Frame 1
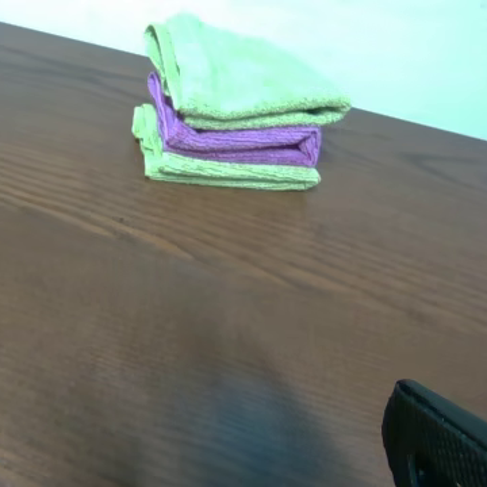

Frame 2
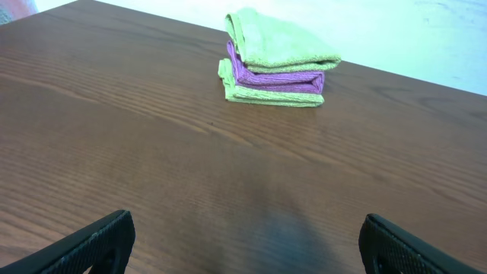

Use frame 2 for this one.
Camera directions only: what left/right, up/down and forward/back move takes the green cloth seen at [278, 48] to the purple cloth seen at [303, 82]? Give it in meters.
Right by 0.042 m; down by 0.043 m; forward by 0.027 m.

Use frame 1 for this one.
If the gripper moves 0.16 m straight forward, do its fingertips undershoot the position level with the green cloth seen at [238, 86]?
Yes.

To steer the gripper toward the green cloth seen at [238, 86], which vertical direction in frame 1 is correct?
Up.

